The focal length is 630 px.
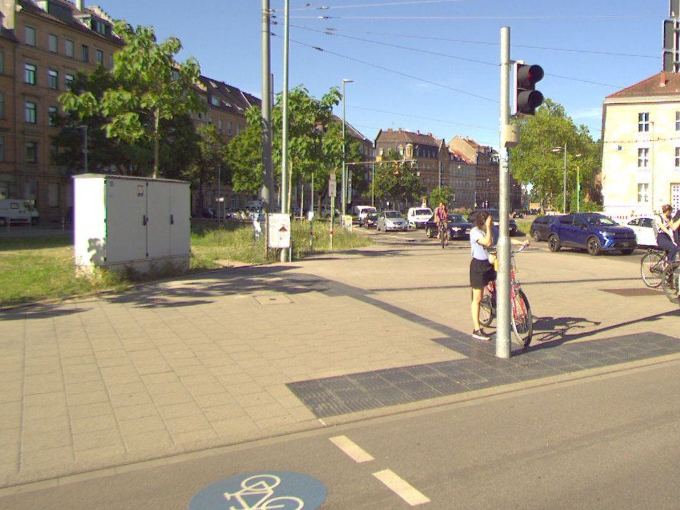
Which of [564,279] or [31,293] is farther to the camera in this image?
[564,279]

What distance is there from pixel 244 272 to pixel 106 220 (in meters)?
3.10

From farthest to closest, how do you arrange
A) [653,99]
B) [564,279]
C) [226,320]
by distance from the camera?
1. [653,99]
2. [564,279]
3. [226,320]

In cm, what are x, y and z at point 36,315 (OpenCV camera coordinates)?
(-381, 72, 863)

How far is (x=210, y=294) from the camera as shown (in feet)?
34.1

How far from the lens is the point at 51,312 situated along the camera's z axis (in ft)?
28.9

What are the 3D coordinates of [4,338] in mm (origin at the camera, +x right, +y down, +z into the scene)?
(-3528, 841, 7286)

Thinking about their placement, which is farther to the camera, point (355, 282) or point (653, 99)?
point (653, 99)

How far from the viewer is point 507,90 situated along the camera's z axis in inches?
256

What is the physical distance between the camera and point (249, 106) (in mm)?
23722

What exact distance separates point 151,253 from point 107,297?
9.46ft

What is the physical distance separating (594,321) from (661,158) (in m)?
59.9

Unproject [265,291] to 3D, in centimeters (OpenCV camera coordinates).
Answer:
(-121, 58, 1084)

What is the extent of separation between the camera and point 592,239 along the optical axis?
2315cm

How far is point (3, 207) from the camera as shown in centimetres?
5388

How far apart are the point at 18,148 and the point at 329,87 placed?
45.5 meters

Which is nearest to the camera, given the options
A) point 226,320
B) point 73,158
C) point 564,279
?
point 226,320

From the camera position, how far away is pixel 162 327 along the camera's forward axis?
7.91m

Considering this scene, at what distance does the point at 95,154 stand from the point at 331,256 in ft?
109

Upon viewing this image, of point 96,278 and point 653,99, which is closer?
point 96,278

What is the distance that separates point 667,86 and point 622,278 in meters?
57.1

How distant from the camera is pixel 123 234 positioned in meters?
12.1

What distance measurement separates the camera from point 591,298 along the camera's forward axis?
10.4 meters
